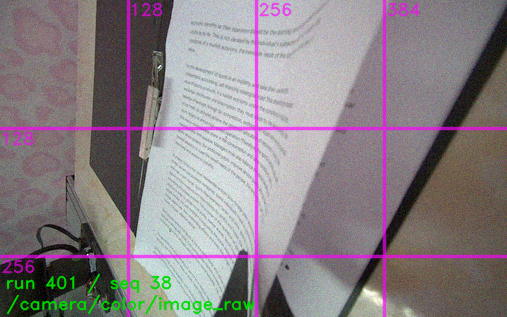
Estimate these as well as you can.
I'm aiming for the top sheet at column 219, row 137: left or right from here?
left
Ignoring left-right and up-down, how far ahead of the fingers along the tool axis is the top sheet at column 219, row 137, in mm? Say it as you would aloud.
seventy-six millimetres
